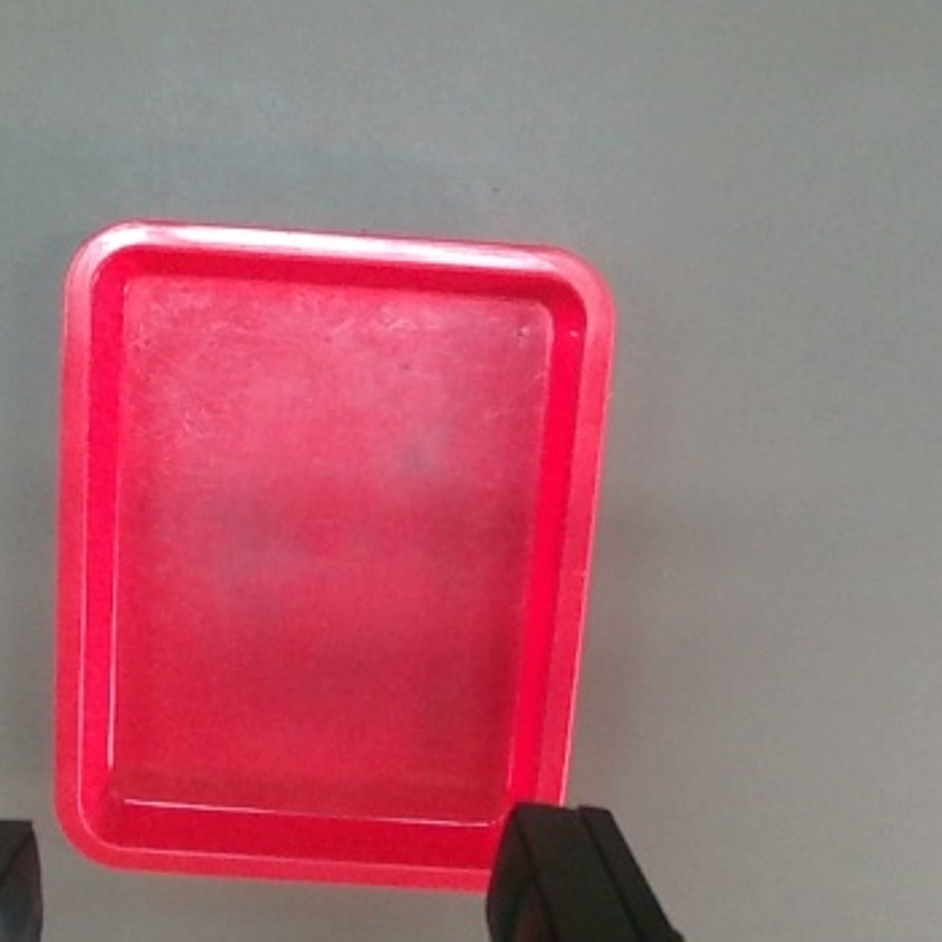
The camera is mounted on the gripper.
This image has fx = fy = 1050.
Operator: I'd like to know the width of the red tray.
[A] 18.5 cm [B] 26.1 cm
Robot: B
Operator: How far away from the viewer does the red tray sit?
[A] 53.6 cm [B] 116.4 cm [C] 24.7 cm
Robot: A
